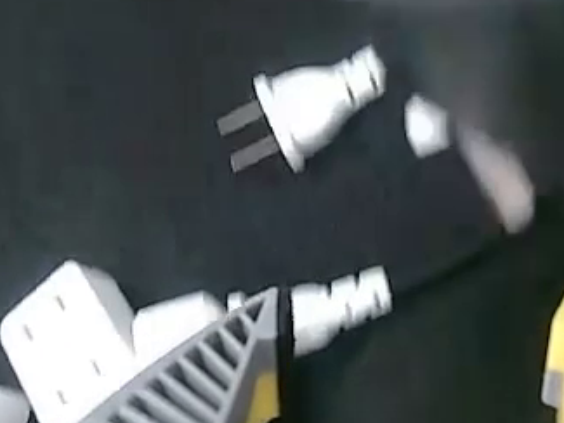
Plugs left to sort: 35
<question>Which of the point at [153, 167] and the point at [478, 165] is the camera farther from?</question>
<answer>It's the point at [153, 167].</answer>
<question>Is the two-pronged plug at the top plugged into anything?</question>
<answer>No, it is unplugged, with its two metal prongs exposed.</answer>
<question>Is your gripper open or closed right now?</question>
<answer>It is open.</answer>
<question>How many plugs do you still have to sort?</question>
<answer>You still have 35 plugs to sort.</answer>
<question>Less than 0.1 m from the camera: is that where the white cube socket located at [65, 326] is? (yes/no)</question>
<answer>no</answer>
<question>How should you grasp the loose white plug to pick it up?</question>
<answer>By its white body, not the prongs.</answer>
